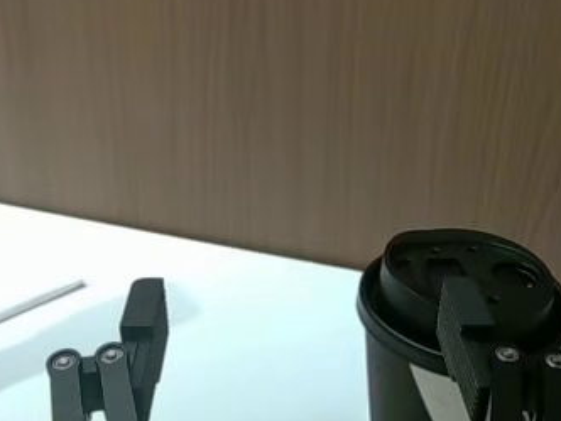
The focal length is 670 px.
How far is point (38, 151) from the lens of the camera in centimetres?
53.2

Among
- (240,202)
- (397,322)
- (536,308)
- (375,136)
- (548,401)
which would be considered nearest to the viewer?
(548,401)

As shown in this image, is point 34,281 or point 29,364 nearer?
point 29,364

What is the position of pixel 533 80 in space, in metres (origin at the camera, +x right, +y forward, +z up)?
(0.151, 0.396, 0.078)

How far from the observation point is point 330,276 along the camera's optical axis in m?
0.481

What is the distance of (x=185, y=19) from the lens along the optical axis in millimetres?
443

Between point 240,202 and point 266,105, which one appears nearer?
point 266,105

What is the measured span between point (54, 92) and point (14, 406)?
24.3 centimetres

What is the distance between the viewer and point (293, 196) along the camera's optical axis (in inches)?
18.93

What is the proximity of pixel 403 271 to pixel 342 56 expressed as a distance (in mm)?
186

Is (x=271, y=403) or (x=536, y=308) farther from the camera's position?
(x=271, y=403)

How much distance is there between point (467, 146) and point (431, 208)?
51mm

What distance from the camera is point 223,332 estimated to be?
421 millimetres

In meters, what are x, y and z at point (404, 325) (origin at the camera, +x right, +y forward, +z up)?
(0.050, 0.274, -0.046)

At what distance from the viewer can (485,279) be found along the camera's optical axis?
11.17 inches

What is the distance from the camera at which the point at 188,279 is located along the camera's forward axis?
0.472 metres

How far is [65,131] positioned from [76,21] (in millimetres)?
91

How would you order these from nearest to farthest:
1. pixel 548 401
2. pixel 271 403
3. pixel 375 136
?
pixel 548 401 < pixel 271 403 < pixel 375 136

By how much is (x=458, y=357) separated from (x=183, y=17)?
0.343 metres

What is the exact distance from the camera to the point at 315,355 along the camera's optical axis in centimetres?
40.4

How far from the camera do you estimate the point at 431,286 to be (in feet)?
0.904

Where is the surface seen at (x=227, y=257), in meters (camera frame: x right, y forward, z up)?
(-0.040, 0.498, -0.034)

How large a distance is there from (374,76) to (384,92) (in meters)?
0.012
